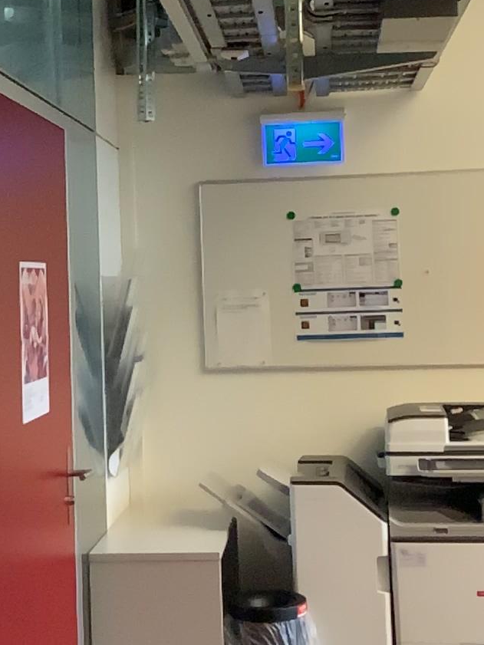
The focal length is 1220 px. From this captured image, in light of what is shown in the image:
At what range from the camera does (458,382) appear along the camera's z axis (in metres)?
4.74

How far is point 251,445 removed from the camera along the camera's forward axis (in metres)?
4.81

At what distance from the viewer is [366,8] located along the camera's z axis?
3.44m

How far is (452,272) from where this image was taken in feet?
15.5

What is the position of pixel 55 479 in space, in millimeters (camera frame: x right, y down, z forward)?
(-524, 440, 3475)

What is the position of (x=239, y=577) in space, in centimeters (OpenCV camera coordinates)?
(-1, 82, 408)

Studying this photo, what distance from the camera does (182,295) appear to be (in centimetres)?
479

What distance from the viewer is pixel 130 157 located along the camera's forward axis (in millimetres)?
4778

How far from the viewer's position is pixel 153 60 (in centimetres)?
470

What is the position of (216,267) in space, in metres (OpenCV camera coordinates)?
(-0.10, -0.22, 4.78)

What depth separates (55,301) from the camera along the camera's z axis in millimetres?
3545

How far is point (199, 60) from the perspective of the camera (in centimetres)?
400
